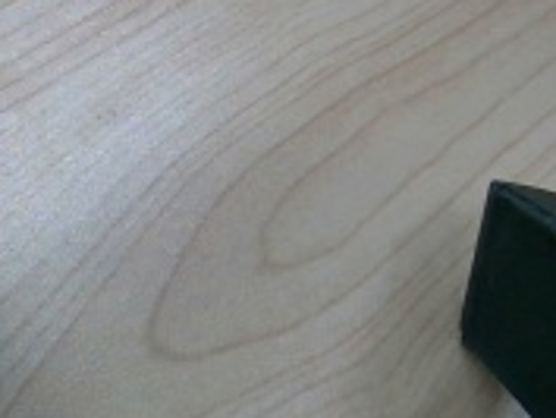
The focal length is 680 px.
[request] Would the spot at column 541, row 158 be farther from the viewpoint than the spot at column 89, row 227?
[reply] Yes.
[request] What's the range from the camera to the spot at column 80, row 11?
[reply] About 0.124 m.
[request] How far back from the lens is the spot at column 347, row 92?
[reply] About 0.127 m.
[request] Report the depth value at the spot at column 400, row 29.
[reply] About 0.135 m.
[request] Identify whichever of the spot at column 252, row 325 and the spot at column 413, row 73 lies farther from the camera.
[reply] The spot at column 413, row 73.
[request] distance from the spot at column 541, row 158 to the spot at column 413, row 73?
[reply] About 0.026 m.
